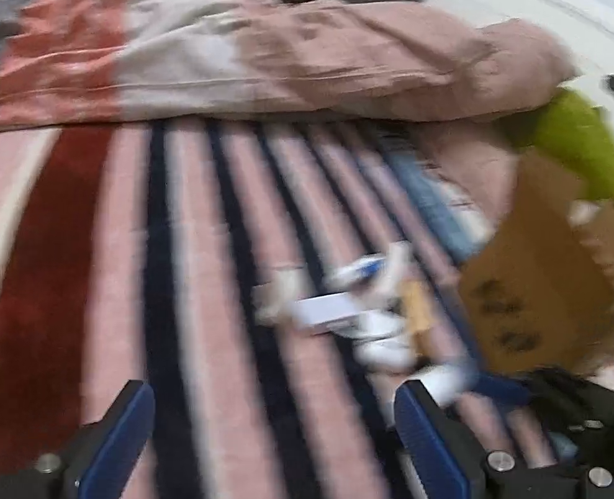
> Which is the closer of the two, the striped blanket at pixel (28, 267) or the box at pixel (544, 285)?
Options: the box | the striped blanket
the striped blanket
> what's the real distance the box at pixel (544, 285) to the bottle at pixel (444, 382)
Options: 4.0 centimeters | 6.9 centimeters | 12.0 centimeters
12.0 centimeters
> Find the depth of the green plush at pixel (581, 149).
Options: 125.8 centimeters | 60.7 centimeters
60.7 centimeters
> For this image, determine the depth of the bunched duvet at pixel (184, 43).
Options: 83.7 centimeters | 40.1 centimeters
40.1 centimeters
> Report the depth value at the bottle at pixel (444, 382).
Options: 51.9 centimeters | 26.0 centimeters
26.0 centimeters
